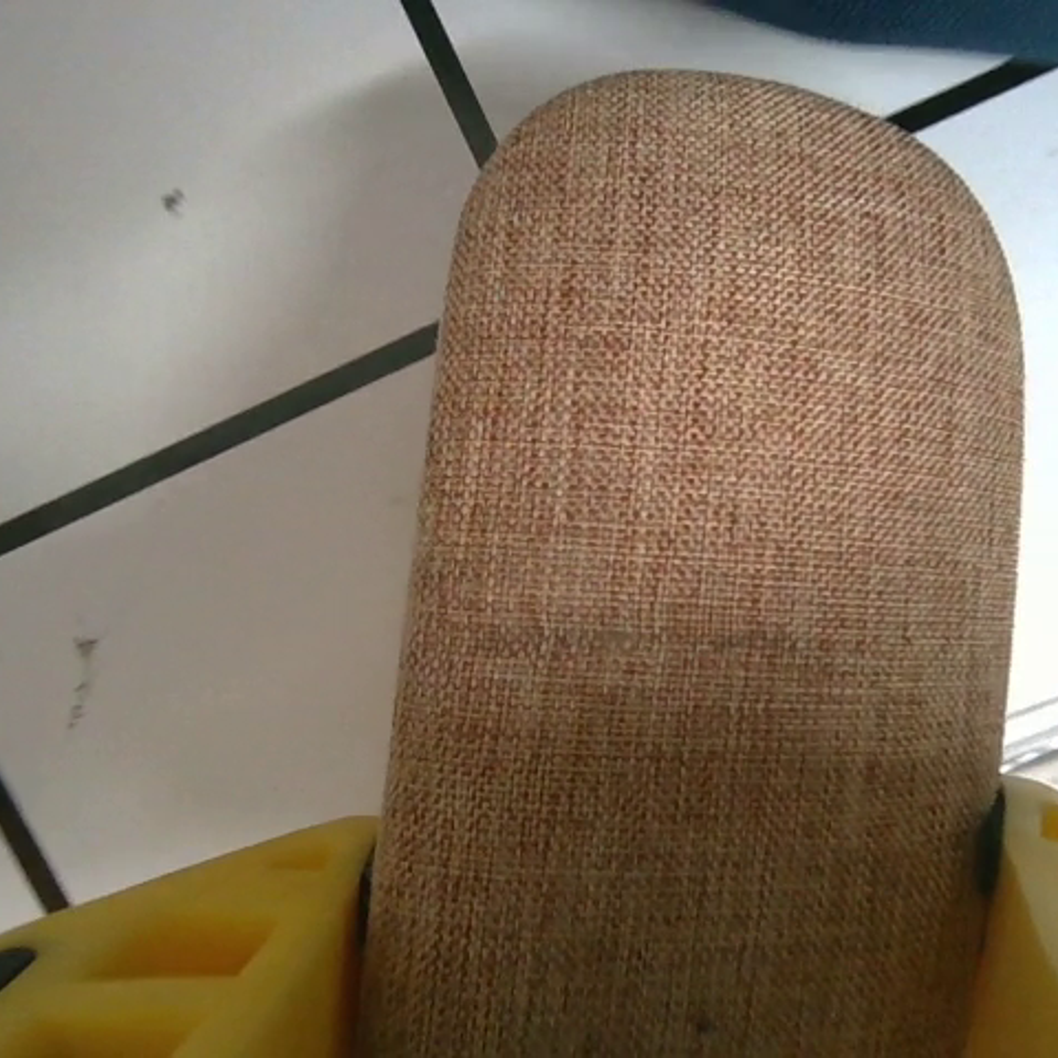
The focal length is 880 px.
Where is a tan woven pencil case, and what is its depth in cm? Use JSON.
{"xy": [706, 552], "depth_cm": 7.0}
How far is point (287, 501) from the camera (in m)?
0.120
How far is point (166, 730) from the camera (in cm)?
12.1
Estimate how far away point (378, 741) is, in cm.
12.3
